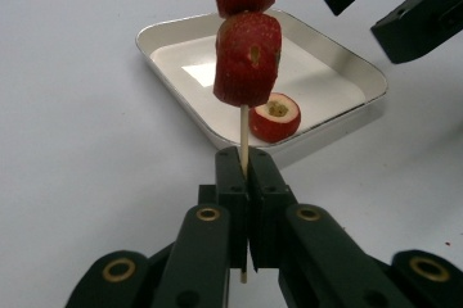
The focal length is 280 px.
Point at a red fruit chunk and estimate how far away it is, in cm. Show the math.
Pixel: (250, 31)
Endpoints: (218, 57), (278, 61)
Apparent size = sqrt((278 - 218)^2 + (61 - 57)^2) = 60 px
Real size: about 1.6 cm
Depth = focal length * real size / apparent size = 280 * 1.6 / 60 = 7.5 cm
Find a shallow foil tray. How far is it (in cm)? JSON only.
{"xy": [332, 82], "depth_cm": 22.1}
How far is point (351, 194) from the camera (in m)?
0.154
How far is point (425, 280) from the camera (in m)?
0.047
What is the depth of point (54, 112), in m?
0.177
